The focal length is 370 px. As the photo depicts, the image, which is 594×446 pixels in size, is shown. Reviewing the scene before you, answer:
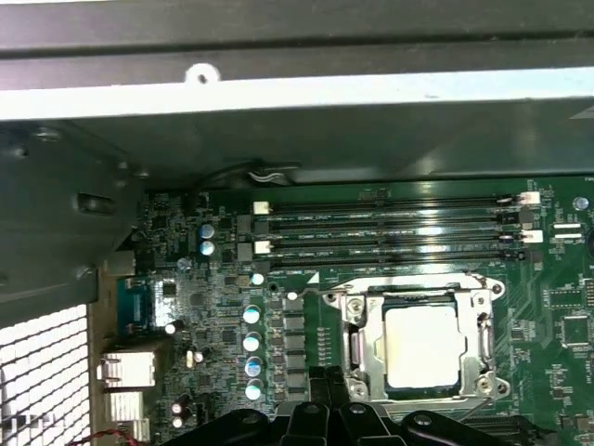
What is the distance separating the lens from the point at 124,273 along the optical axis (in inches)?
7.16

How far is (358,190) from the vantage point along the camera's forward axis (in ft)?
0.684

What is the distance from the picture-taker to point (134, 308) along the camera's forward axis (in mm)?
200

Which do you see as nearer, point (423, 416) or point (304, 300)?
point (423, 416)

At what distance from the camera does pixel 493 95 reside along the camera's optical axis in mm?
60

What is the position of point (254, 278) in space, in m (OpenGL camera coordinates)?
(-0.022, -0.027, -0.199)

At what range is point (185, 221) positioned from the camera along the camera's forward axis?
20.8cm

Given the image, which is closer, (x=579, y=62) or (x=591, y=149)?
(x=579, y=62)

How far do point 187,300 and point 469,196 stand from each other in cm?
17.0

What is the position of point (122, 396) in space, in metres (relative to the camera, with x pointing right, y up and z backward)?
(-0.085, -0.082, -0.177)

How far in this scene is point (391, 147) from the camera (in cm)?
14.3

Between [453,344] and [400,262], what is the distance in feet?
0.171

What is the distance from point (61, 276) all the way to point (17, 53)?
9.0 cm

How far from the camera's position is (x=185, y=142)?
12.6 centimetres

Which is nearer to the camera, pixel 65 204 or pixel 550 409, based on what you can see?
pixel 65 204

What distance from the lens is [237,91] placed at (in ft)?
0.195

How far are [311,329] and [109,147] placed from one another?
13.9 centimetres

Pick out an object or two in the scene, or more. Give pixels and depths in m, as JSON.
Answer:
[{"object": "small square silver-grey cpu", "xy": [422, 343], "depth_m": 0.199}]
